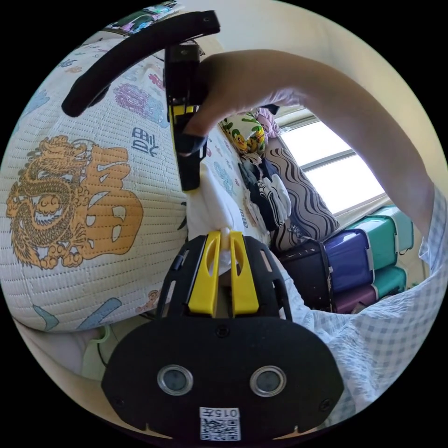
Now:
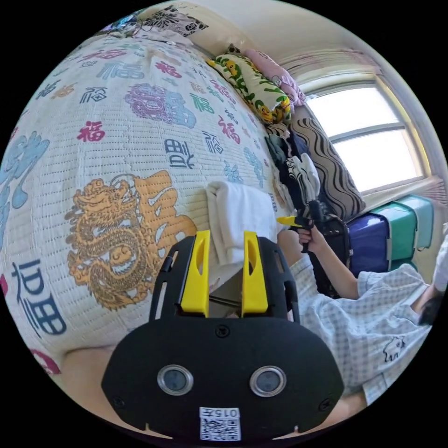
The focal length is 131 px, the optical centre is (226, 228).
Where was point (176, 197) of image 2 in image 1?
[128, 173]
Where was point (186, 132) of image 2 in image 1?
[157, 129]
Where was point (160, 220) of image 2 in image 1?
[102, 187]
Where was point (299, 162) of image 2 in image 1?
[270, 182]
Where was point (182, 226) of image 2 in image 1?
[125, 201]
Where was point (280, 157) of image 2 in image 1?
[252, 180]
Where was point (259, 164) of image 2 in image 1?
[229, 180]
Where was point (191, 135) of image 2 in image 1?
[161, 132]
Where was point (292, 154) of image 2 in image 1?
[263, 177]
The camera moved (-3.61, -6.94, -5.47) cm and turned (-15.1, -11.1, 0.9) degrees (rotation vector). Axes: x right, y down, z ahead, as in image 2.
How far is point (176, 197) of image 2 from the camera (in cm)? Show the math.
Match in image 1: (128, 173)
Lens distortion: too large to triangulate
Depth by eye ≈ 20.6 cm
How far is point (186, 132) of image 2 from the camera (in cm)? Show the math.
Match in image 1: (157, 129)
Lens distortion: too large to triangulate
Depth by eye ≈ 24.5 cm
